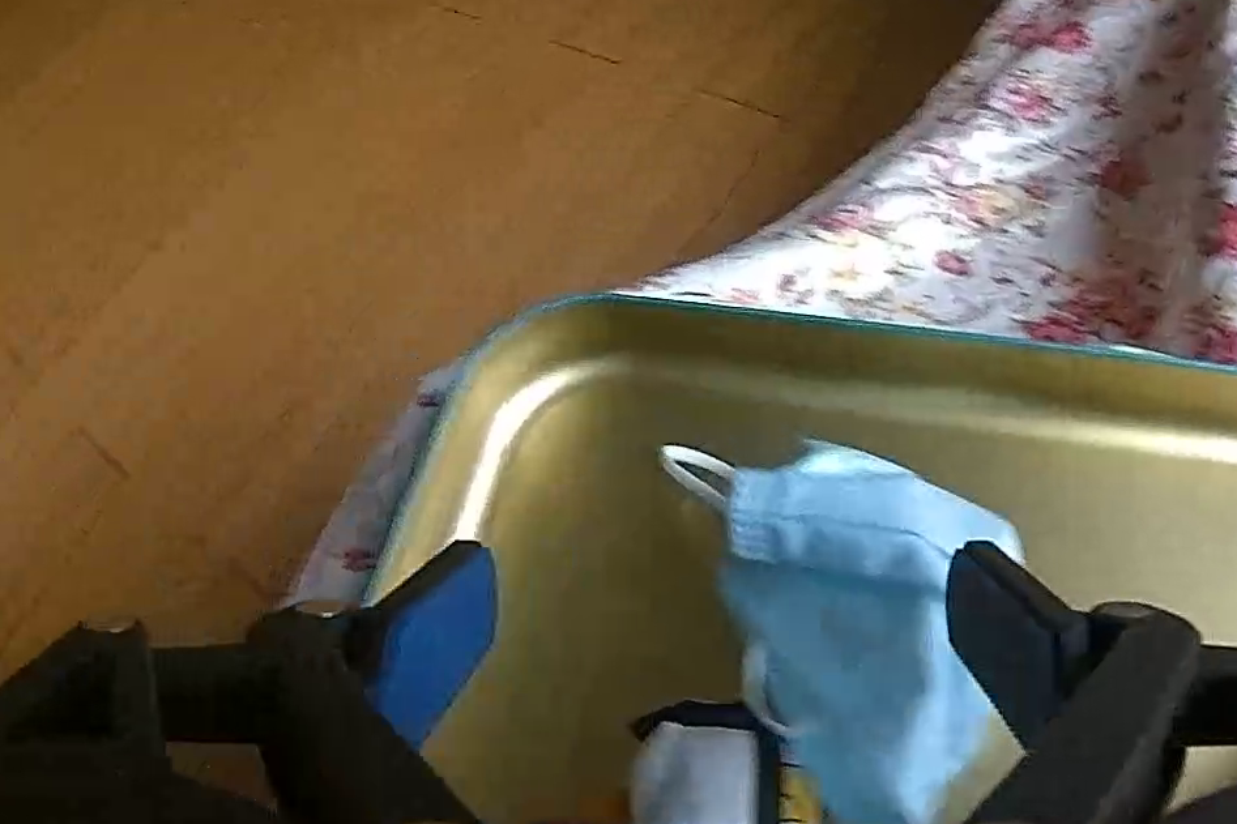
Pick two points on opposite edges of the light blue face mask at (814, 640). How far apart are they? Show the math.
Real span ≈ 6.4 cm
Edges: (793, 755), (851, 449)
Span in pixels = √((851 − 793)² + (755 − 449)²) = 311 px
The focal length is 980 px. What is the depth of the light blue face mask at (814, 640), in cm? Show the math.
Distance from the camera = focal length × real span / span in pixels = 980 × 6.4 / 311 = 20.2 cm
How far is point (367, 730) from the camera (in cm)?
7.3
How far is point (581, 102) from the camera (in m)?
0.91
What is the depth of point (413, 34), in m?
0.99
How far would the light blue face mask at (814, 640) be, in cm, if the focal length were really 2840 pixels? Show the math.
Distance from the camera = focal length × real span / span in pixels = 2840 × 6.4 / 311 = 58.4 cm
